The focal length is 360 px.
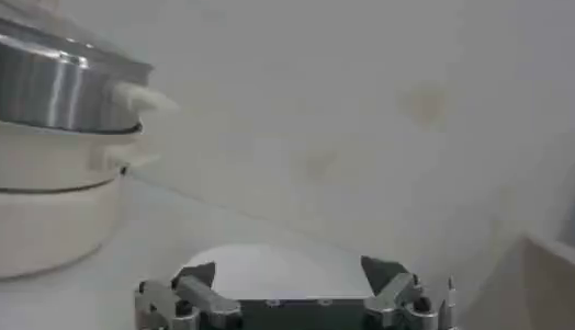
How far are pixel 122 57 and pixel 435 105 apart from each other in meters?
0.560

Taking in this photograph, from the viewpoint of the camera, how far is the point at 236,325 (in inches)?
4.77

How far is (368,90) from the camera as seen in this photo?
2.222 ft

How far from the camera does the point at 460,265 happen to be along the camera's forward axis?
0.747 m

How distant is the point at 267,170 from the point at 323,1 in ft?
1.050

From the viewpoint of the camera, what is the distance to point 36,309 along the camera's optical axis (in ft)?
0.963

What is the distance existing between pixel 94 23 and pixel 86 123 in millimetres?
449

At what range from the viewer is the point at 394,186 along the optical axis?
71.2cm

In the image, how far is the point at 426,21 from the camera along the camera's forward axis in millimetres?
660

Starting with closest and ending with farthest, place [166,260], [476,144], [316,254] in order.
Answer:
[166,260]
[316,254]
[476,144]

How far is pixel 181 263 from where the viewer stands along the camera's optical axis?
44.4 cm

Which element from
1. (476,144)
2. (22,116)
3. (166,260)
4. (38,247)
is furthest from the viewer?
(476,144)

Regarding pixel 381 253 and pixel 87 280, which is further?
pixel 381 253

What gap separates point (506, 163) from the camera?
713 millimetres

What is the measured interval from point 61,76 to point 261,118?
1.377 ft

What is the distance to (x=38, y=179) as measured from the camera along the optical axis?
29.6 centimetres

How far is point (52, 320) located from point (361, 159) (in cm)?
55.4

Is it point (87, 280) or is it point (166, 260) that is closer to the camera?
point (87, 280)

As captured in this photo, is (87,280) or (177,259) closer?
(87,280)

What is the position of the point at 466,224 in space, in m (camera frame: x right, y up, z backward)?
(0.363, -0.120, -0.731)

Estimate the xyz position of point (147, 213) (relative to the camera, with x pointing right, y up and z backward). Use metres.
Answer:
(-0.224, -0.077, -0.559)

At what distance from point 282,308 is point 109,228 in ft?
1.153

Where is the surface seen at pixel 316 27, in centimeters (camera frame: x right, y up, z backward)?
(5.1, 24.5, -65.4)
